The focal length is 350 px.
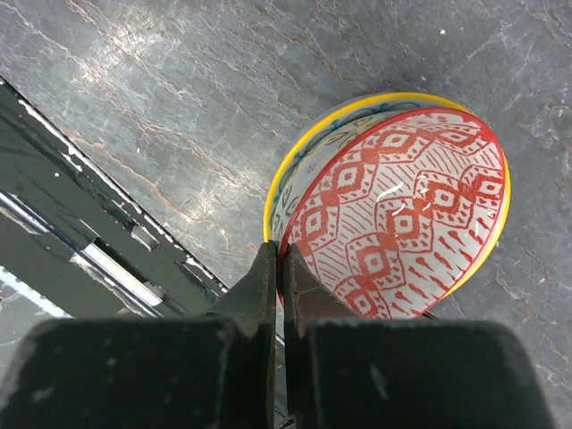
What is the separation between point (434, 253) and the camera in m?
0.187

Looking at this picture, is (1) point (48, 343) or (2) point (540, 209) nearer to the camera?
(1) point (48, 343)

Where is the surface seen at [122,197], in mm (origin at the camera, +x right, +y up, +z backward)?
(-112, 13, -238)

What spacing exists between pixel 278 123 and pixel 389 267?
110 millimetres

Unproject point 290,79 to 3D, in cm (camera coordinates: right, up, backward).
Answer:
(0.3, 8.1, -20.8)

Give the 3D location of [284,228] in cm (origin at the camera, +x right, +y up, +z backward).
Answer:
(0.0, -0.5, -12.8)

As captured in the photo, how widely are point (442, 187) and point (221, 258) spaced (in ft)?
0.531

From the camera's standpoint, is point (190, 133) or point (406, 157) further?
point (190, 133)

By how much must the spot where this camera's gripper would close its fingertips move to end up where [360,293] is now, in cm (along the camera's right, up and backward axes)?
(4.2, -2.5, -3.7)

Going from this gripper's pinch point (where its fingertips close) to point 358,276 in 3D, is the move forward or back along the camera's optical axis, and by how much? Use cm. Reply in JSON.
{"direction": "forward", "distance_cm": 3.9}

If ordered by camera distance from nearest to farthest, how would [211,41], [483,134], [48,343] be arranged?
1. [48,343]
2. [483,134]
3. [211,41]

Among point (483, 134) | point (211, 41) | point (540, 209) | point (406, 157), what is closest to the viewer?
point (483, 134)

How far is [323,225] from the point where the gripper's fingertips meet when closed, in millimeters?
37

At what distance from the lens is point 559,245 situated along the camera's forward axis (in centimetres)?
26.8

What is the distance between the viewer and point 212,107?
21.4 centimetres

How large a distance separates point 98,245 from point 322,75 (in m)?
0.196

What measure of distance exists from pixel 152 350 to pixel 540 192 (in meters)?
0.290

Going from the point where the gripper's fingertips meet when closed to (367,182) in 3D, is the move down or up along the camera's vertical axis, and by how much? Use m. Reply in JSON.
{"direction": "up", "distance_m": 0.034}

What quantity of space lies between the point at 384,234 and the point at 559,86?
14.8cm

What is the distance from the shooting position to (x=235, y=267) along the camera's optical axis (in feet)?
0.879

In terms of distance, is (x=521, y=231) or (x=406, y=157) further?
(x=521, y=231)

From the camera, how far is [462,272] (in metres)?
0.181

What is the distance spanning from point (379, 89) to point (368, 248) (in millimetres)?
98

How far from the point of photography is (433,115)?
0.452ft

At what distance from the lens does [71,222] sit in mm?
244

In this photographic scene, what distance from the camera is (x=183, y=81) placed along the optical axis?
0.206 meters

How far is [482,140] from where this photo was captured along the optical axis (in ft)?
0.487
